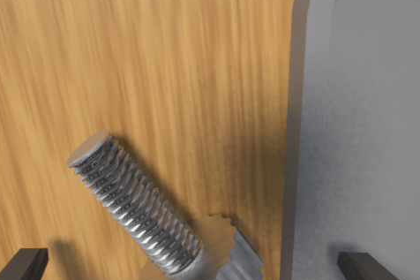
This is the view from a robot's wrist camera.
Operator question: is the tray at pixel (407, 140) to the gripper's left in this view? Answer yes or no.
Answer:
no
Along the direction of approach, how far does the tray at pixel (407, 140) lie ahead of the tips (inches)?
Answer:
Estimated 0.7 in.
